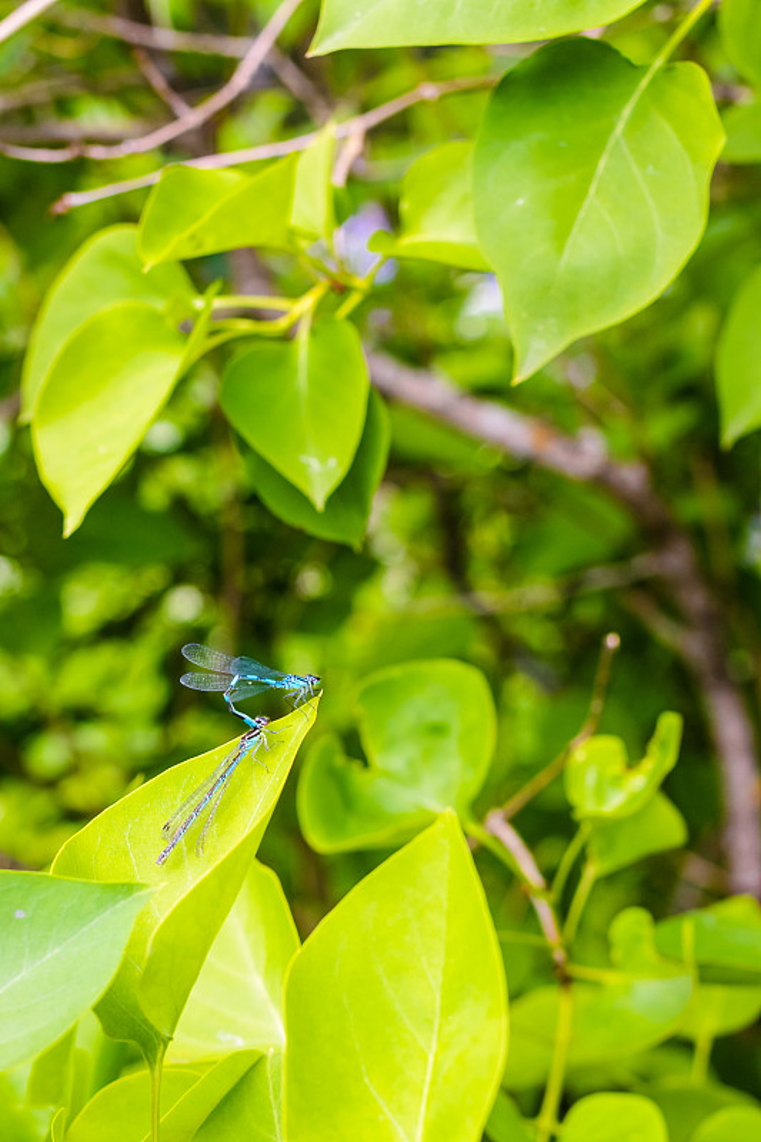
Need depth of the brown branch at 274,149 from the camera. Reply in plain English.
It's 15.7 inches away.
